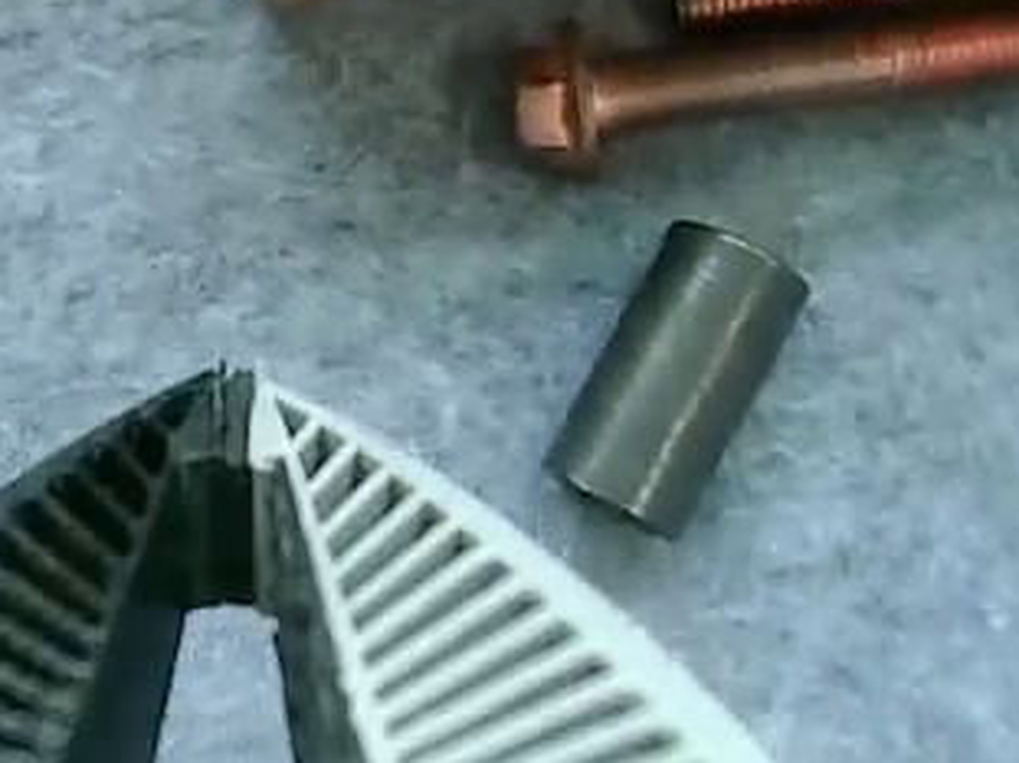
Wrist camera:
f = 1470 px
What is the true length of the loose sleeve, not its size in pixels? I need it in cm.
3.4
What's the minimum gripper opening that fits around the loose sleeve? I need it in cm.
1.7
